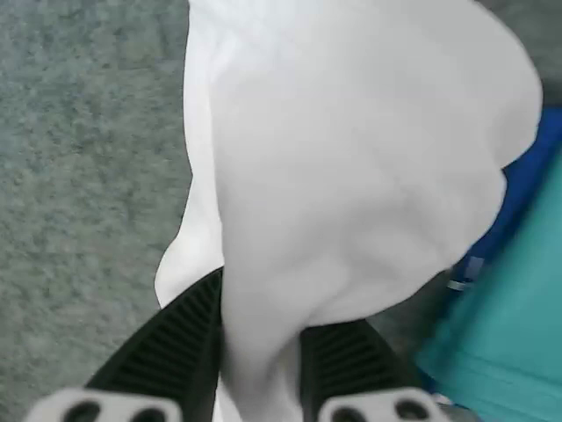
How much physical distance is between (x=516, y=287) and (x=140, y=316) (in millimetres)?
204

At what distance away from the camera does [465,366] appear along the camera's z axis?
19.1 centimetres

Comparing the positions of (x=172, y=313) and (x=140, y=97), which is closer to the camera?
(x=172, y=313)

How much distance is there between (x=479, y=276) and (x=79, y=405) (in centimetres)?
19.1

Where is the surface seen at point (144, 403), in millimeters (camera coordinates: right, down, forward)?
(-24, 35, 73)

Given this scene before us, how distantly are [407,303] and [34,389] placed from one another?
24.4 centimetres

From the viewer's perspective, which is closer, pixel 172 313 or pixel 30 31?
pixel 172 313

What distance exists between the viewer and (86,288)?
9.49 inches

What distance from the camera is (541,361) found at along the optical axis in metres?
0.188

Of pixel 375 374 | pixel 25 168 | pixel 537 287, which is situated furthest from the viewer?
pixel 25 168

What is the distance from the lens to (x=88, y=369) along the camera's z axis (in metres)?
0.254

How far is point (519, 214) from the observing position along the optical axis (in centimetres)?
19.2

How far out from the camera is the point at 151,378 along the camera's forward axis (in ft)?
0.270

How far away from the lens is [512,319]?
0.188m

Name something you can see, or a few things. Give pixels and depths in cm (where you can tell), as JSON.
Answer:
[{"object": "white shirt", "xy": [351, 149]}, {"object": "teal shirt", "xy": [500, 298], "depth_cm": 18.9}]

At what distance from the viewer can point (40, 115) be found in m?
0.219

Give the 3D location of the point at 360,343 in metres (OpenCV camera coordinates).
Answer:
(0.019, 0.032, 0.094)

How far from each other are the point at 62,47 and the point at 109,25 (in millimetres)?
28
